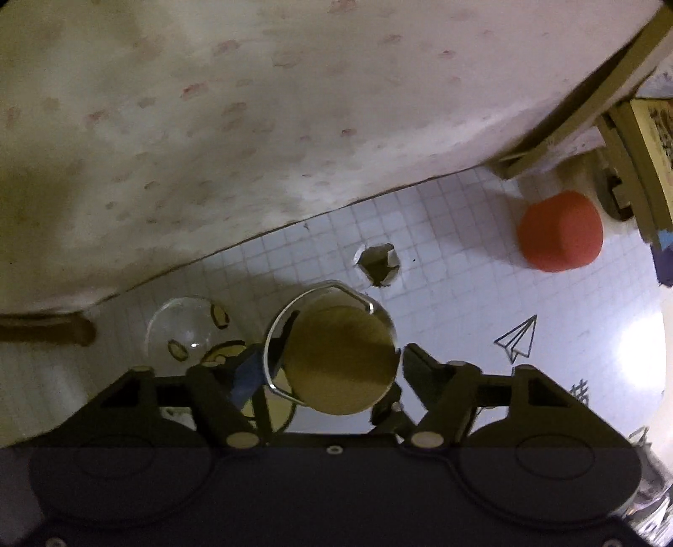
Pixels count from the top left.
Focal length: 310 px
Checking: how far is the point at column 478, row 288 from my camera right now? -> Approx. 31.6 cm
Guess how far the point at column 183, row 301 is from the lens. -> Approx. 32.7 cm
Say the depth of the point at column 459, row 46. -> Approx. 10.5 cm
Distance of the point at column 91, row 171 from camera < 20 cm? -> Yes
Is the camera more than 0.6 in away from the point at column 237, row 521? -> Yes
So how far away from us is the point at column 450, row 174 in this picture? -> Approx. 32.8 cm
